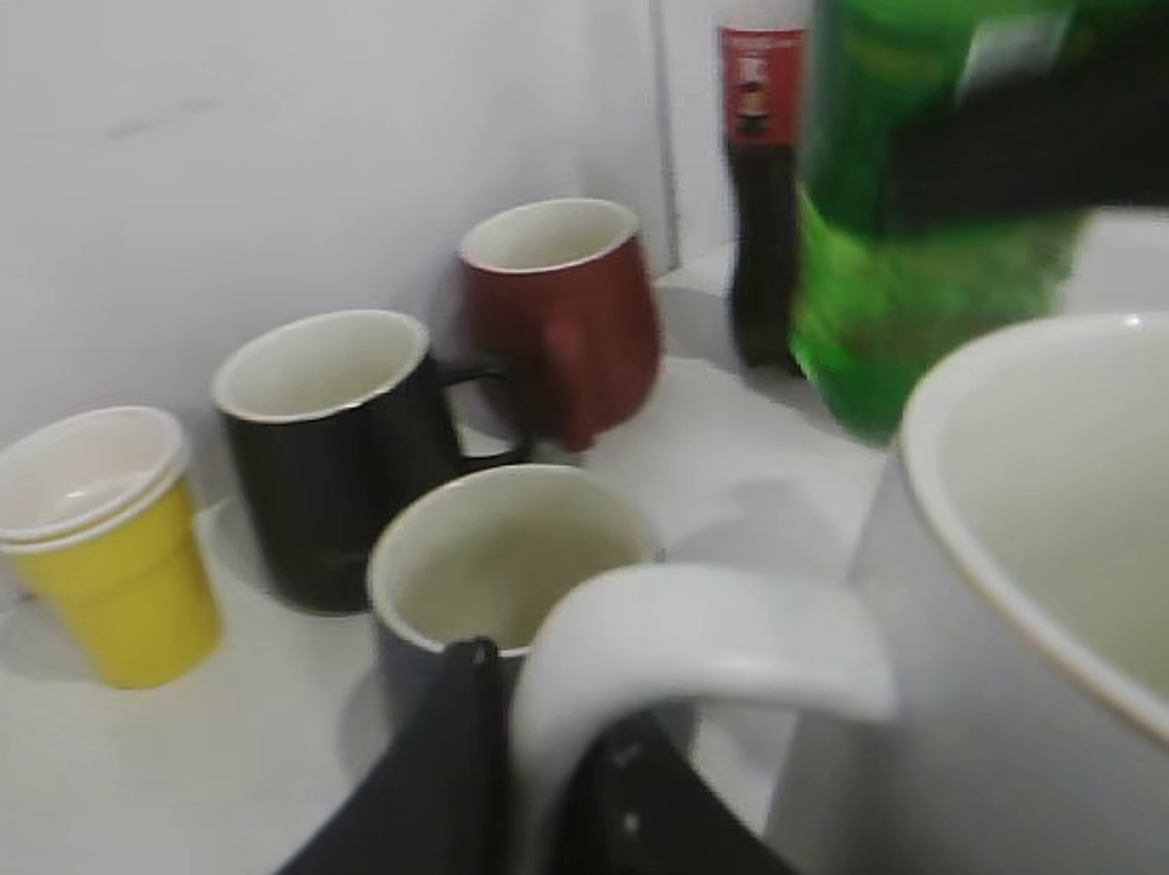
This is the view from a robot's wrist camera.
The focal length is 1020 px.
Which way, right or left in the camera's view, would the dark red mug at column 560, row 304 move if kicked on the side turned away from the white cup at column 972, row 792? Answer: right
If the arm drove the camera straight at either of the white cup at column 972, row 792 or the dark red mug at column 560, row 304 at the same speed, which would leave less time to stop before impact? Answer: the white cup
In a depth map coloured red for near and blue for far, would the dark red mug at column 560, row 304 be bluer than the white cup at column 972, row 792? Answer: yes
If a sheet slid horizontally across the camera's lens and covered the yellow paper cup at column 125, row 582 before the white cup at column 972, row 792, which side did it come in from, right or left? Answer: left
